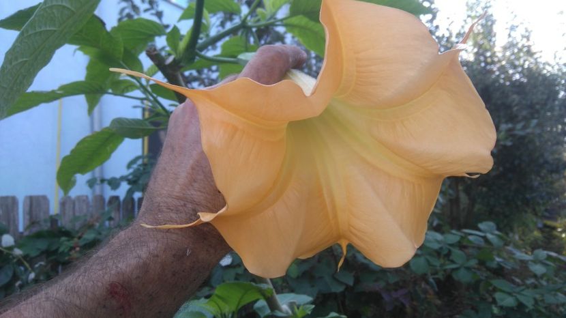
From this vantage point, how far off is the large green leaf at pixel 54,95? Measure in inches. Reply in plain English.

The range from the camera to the large green leaf at pixel 54,95 is 28.3 inches.

Estimate the distance from the camera to the leaf stem at pixel 219,36. Measure in inches. Reply in plain English.

Measured from the camera, the leaf stem at pixel 219,36 is 26.1 inches away.

Could you figure out which of the branch at pixel 167,69 and the pointed petal tip at pixel 172,225 is farther away? Reply in plain English.

Given the branch at pixel 167,69 and the pointed petal tip at pixel 172,225, the farther one from the lens is the branch.

Tell me the distance from the viewpoint to the spot at pixel 335,149. Measure in inches. Reply in plain English.

Along the camera's viewing axis, the spot at pixel 335,149 is 21.4 inches out.

What's the spatial distance between the leaf stem at pixel 219,36 and the branch at pixel 167,69? Measure in inches. Reply in plain English.

The real-world distance between the leaf stem at pixel 219,36 and the branch at pixel 167,69 is approximately 2.5 inches.

Say the depth of the spot at pixel 361,218. Measure in inches. Reply in plain English.

From the lens, the spot at pixel 361,218 is about 20.3 inches away.

